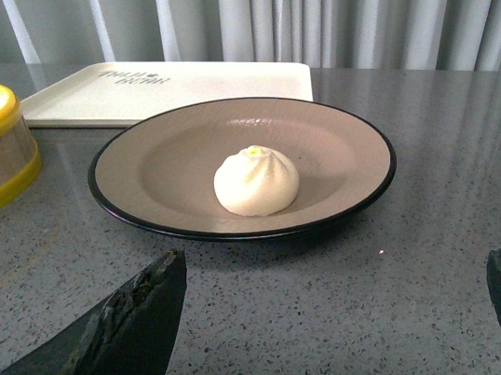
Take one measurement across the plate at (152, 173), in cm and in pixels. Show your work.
Actual size ≈ 21.2 cm
Edges: (89, 168), (395, 168)
Apparent size = 395 − 89 = 306 px
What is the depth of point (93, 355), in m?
0.062
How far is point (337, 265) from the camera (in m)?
0.244
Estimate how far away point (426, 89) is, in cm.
58.6
